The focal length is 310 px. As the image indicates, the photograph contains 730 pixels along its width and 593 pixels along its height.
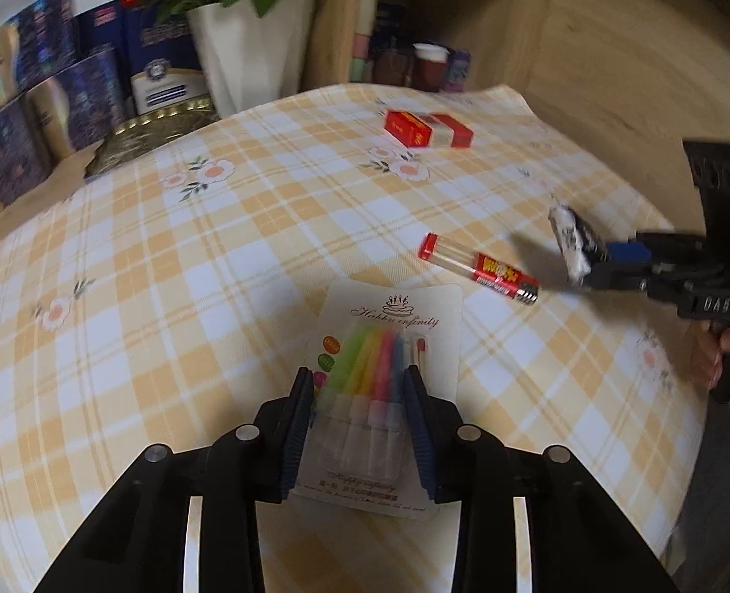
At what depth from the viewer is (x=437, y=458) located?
72 mm

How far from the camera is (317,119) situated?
321mm

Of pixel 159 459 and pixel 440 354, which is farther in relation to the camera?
pixel 440 354

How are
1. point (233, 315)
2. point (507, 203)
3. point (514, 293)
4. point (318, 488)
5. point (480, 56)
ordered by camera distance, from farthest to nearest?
1. point (480, 56)
2. point (507, 203)
3. point (514, 293)
4. point (233, 315)
5. point (318, 488)

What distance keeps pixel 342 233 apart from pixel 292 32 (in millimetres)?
316

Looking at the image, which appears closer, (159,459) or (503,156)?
(159,459)

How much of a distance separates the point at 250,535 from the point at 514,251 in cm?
23.4

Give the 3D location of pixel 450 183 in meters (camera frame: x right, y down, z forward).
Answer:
(0.078, -0.102, 0.264)

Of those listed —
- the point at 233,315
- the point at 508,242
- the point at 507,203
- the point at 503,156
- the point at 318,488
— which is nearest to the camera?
the point at 318,488

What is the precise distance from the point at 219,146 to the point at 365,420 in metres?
0.29

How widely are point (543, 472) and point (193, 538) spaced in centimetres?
13.1

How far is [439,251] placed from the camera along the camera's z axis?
7.60 inches

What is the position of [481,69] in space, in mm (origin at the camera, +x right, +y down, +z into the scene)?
(275, -526, 549)

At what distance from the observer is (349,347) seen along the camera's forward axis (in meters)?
0.15

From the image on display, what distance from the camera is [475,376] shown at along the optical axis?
150mm

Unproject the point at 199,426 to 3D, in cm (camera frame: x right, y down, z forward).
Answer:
(-7.3, 5.8, 11.6)

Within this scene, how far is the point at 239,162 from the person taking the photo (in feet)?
0.81

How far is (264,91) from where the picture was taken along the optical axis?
0.34 m

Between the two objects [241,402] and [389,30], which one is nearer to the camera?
[241,402]

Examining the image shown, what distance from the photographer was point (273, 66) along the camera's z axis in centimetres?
31.0

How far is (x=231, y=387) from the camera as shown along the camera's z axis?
0.428 feet

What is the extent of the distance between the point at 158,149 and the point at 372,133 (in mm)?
243

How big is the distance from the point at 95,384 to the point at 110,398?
15 mm
